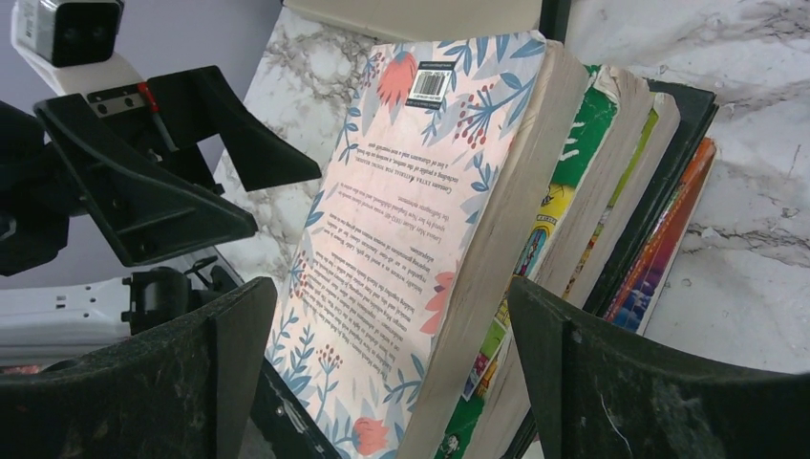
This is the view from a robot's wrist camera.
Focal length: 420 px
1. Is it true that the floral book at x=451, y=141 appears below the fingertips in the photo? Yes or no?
No.
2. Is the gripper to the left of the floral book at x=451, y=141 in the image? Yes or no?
Yes.
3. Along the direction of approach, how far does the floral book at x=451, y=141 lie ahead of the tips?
Around 2.5 in.
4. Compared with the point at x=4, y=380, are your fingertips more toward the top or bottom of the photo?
Top.
